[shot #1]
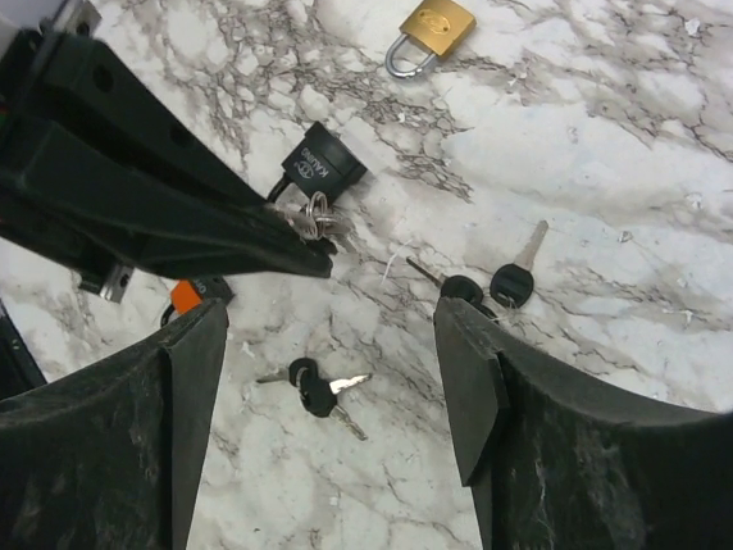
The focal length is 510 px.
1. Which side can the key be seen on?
right
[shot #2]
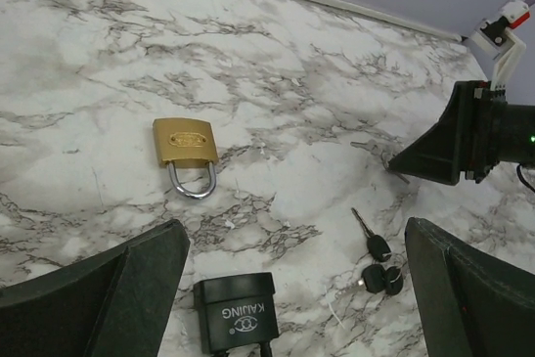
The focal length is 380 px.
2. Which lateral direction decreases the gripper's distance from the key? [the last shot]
right
